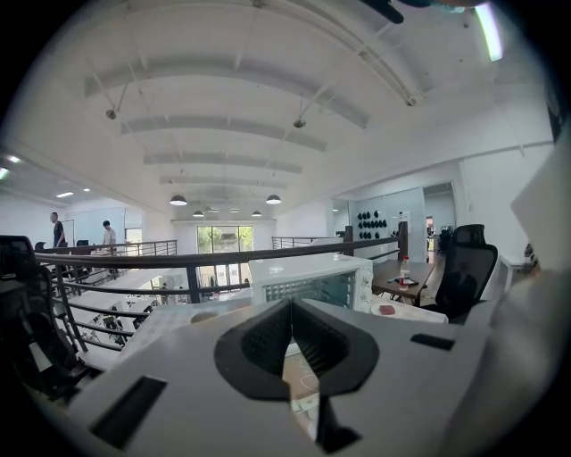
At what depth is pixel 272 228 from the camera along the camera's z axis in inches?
264.51

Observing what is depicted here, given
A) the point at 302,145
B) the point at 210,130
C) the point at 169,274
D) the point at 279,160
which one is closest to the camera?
the point at 210,130

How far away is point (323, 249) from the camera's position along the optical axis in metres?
1.235

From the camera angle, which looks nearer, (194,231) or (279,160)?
(279,160)

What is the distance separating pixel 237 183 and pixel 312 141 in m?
3.286

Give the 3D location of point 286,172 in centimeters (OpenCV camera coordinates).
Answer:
(0.1, -211.6, 482.8)

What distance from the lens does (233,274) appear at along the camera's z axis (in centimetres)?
707.2

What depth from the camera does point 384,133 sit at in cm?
205.7

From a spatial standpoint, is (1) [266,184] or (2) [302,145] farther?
(1) [266,184]

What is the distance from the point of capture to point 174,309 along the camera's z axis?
0.527m

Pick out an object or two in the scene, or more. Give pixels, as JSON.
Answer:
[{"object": "oven", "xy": [312, 279]}]

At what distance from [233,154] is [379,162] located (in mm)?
4029

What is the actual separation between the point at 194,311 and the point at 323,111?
138.23 inches

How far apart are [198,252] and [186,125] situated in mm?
5319

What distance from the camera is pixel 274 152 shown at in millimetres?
3787

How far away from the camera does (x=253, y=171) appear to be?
467.3 centimetres

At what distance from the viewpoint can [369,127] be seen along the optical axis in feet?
7.496

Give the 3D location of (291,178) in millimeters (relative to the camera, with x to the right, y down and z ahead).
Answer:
(184, -2065, 5346)
